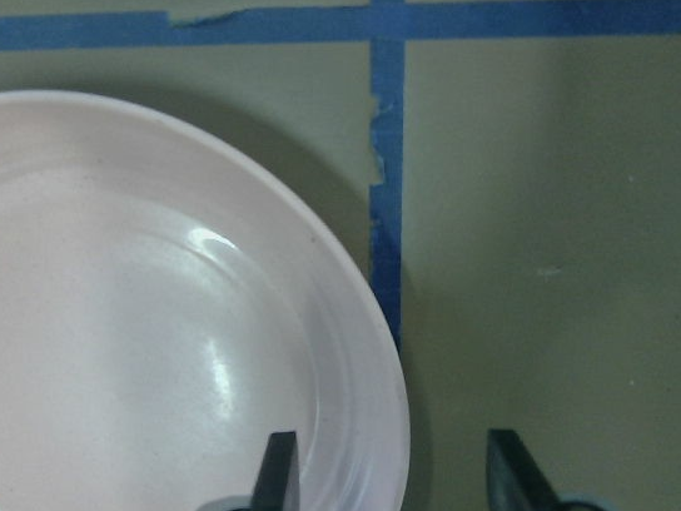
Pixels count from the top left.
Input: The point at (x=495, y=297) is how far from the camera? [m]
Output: about 0.184 m
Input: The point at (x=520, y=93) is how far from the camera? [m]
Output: about 0.167 m
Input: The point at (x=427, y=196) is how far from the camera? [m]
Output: about 0.177 m
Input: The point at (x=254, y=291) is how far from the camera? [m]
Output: about 0.190 m
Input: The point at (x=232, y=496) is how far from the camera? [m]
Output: about 0.211 m
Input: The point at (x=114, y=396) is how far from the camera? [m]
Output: about 0.205 m
